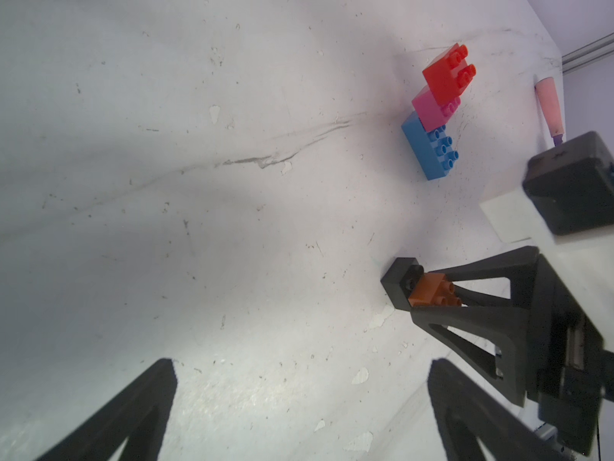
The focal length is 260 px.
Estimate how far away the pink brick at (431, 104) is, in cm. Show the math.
True span ≈ 3.4 cm
Edges: (418, 93), (448, 119)
Span in the image = √((448 - 418)² + (119 - 93)²) = 40 px
Distance from the camera = focal length × true span / span in the image = 260 × 3.4 / 40 = 22.1 cm
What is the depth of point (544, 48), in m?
0.539
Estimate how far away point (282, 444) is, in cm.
16.5
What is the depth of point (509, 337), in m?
0.159
